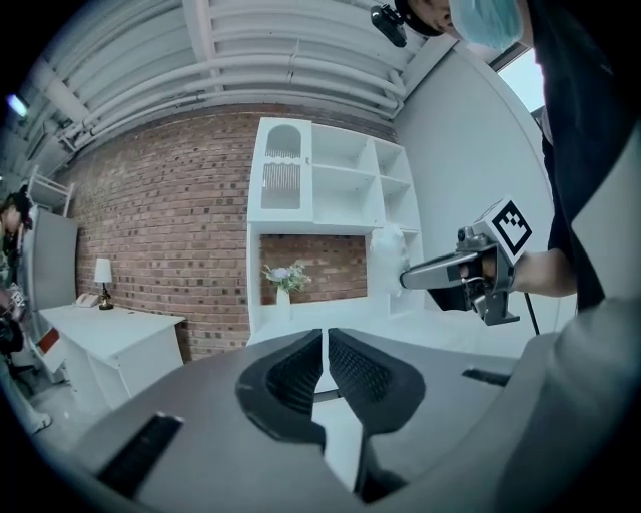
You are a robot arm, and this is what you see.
<question>Tell which is farther away: pixel (349,167) or pixel (198,328).</question>
<answer>Pixel (349,167)</answer>
<question>From the viewpoint of this shot, is pixel (358,285) under 48 centimetres away? (yes/no)</question>
<answer>No</answer>
<question>Where along the depth axis is pixel (418,323), counting from the camera?</question>
<answer>66.7 centimetres</answer>
